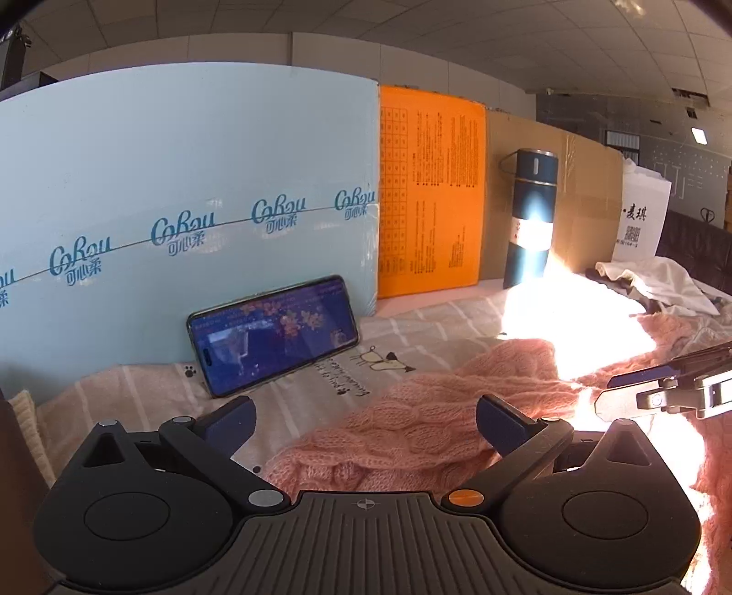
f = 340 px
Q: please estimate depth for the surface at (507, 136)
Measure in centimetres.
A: 44.6 centimetres
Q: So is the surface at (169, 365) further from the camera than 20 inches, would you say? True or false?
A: false
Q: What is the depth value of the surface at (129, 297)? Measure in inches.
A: 8.5 inches
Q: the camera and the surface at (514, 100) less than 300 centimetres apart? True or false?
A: false
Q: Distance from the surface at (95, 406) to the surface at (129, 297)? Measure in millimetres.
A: 92 millimetres
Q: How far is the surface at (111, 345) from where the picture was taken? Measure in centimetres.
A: 21.5 centimetres
